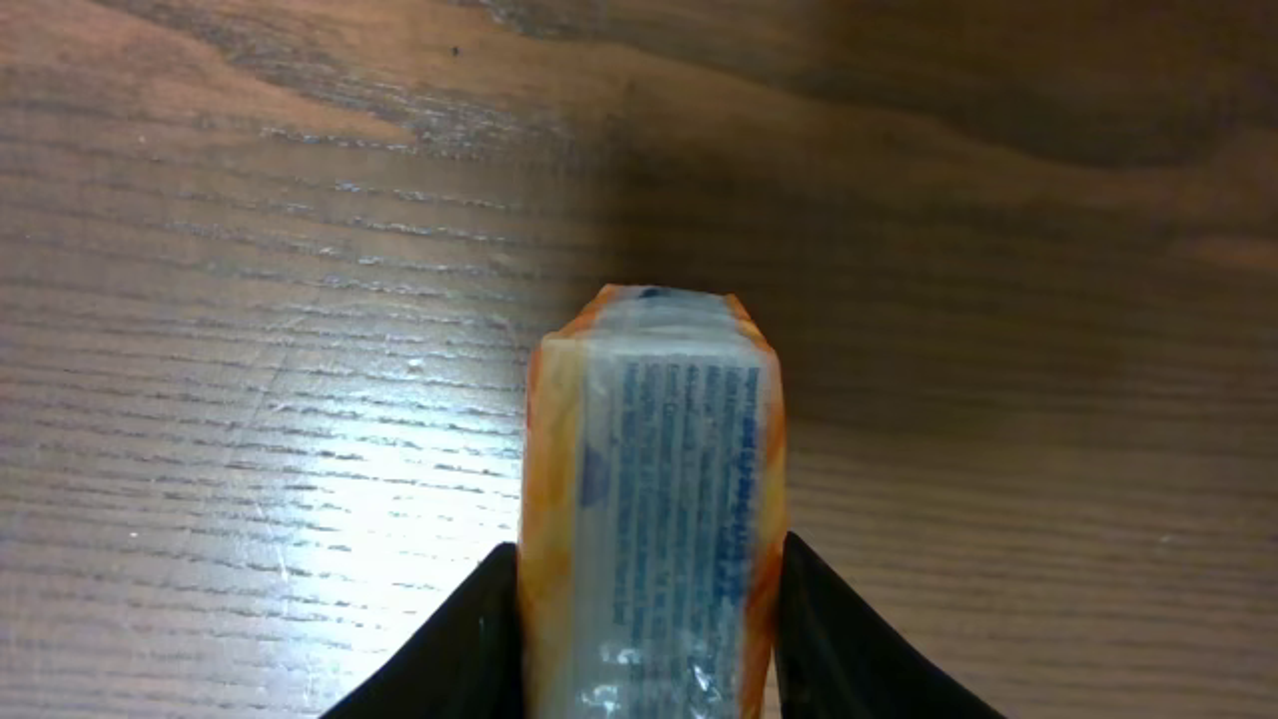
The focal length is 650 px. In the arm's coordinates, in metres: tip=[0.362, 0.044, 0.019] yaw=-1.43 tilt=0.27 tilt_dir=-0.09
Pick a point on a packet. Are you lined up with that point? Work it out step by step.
Packet: pixel (653, 452)
Where the gripper would land: (632, 594)
Offset right in the picture ≈ 0.001 m
Offset up in the picture ≈ 0.028 m
Picture right, in the arm's axes = (cos(yaw), sin(yaw)) = (cos(-1.43), sin(-1.43)) = (0.140, -0.990)
Picture up, in the arm's axes = (-sin(yaw), cos(yaw)) = (0.990, 0.140)
Move = offset right * picture right + offset up * picture up = 0.001 * (0.140, -0.990) + 0.028 * (0.990, 0.140) = (0.028, 0.003) m
New position = tip + move = (0.362, 0.044) + (0.028, 0.003) = (0.390, 0.047) m
Distance to move = sqrt(0.028^2 + 0.003^2) = 0.028 m
Lined up (within 0.02 m)? 0.028 >= 0.02, so no
